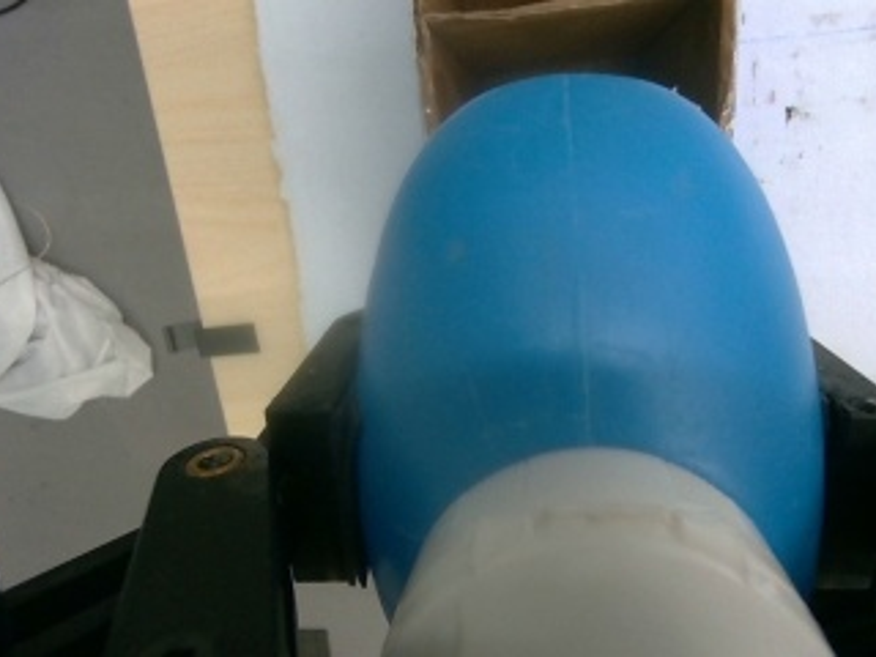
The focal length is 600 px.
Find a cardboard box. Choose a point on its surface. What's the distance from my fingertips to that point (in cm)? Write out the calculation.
Where the fingertips would meet: pixel (552, 368), depth ≈ 11.4 cm
Cardboard box: pixel (491, 42), depth ≈ 21.9 cm
Forward = object depth - fingertip depth = 21.9 - 11.4 = 10.5 cm
Right of the fingertips ≈ -1.3 cm
Down from the fingertips ≈ -11.4 cm
Straight-line distance = √(forward² + right² + down²) = √(10.5² + (-1.3)² + (-11.4)²) = 15.6 cm
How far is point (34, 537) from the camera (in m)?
1.25
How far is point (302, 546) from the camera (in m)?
0.08
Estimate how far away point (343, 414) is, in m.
0.08
